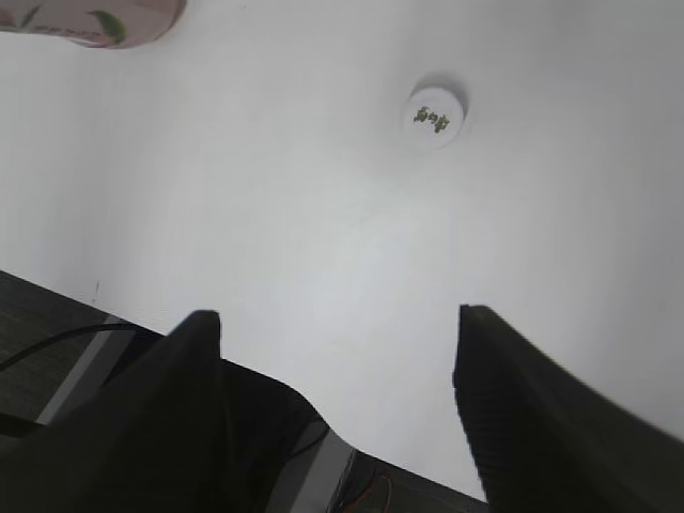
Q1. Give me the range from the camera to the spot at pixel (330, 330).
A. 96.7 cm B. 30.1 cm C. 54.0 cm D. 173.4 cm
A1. B

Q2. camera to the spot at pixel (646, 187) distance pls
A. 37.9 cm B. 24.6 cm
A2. B

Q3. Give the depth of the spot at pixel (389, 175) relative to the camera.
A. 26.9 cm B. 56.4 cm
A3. A

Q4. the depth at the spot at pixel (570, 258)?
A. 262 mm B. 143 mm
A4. A

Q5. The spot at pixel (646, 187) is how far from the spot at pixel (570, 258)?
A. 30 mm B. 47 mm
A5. B

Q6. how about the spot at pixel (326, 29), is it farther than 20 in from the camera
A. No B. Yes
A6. A

